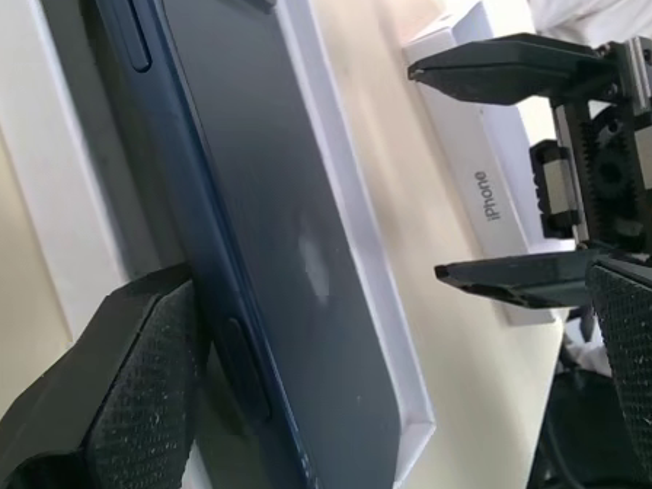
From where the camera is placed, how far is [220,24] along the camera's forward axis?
10.9cm

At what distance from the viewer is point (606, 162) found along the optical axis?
0.203 m

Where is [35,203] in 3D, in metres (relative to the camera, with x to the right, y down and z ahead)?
(-0.054, -0.008, 0.109)

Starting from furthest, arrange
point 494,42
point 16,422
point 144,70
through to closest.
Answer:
point 494,42 → point 144,70 → point 16,422

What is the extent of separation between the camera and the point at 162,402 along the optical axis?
3.03 inches

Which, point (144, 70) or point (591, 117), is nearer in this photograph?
point (144, 70)

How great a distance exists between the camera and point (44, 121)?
10.5 cm

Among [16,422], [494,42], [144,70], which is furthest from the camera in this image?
[494,42]

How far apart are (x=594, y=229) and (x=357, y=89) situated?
0.114m

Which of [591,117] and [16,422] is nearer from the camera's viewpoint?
[16,422]

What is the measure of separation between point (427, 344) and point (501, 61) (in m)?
0.129

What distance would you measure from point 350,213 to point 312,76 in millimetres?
52

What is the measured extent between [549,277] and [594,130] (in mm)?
72

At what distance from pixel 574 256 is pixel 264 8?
0.118 meters

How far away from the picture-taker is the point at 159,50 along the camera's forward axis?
3.39 inches

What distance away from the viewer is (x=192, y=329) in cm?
9.0

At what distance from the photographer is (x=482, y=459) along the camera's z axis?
277 mm

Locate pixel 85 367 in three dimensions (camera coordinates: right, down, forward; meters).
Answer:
(-0.028, 0.014, 0.067)

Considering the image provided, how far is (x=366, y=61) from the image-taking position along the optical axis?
10.41 inches

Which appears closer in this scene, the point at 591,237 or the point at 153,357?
the point at 153,357

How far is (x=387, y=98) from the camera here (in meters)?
0.278

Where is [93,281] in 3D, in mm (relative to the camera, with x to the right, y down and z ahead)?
(-43, 7, 108)

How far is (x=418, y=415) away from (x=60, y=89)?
16.7cm
